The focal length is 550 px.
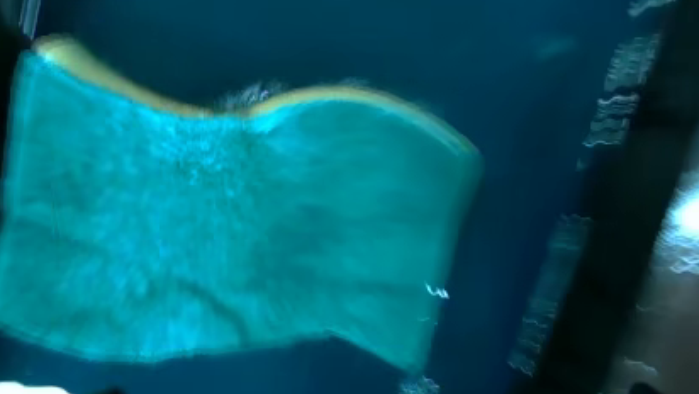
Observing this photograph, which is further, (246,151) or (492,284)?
(492,284)

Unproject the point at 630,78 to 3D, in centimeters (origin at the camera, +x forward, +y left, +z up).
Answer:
(16.8, -8.8, 3.7)

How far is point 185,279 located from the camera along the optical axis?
13.5 cm

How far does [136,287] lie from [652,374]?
179 mm

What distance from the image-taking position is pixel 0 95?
14.6 cm

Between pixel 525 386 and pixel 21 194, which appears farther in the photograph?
pixel 525 386

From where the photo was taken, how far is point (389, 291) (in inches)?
5.69

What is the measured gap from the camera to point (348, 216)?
0.14 meters

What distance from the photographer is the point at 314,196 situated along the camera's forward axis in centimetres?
13.6

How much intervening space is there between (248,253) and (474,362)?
9.3cm

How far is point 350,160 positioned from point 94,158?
60 mm

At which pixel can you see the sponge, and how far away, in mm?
[216,236], 133 mm

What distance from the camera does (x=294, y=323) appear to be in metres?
0.14

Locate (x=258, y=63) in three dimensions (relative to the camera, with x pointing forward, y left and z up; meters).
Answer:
(0.159, 0.025, 0.038)

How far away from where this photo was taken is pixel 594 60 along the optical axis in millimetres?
170

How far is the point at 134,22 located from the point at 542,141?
0.407 feet

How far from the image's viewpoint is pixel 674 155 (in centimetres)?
15.2

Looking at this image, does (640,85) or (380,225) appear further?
(640,85)
